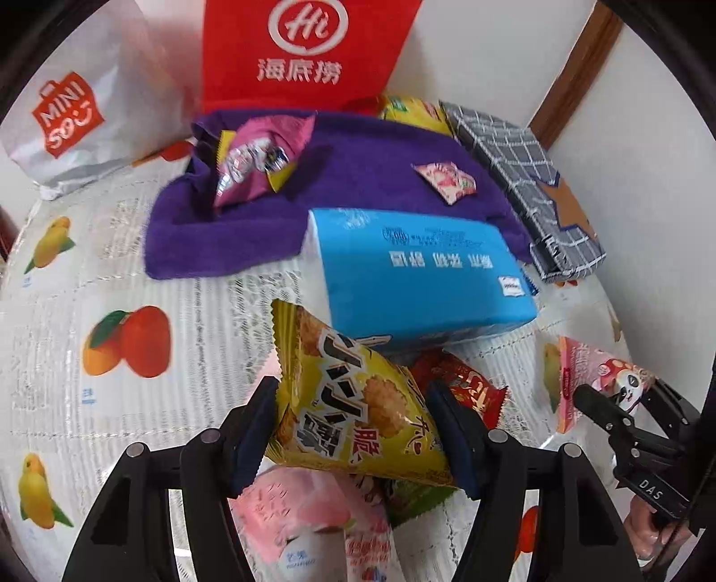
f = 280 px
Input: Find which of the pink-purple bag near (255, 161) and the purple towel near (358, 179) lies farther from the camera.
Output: The purple towel
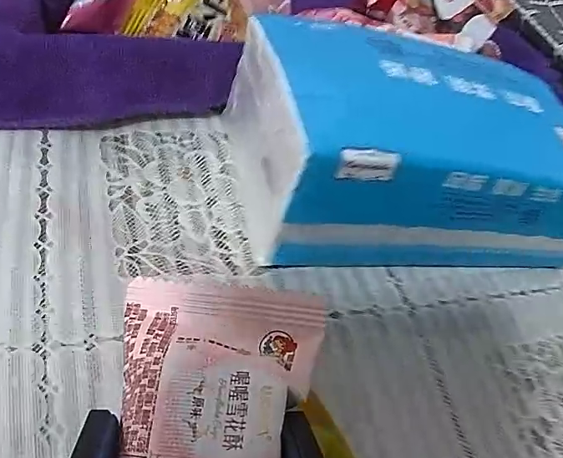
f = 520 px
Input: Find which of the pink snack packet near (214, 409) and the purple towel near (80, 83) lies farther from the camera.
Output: The purple towel
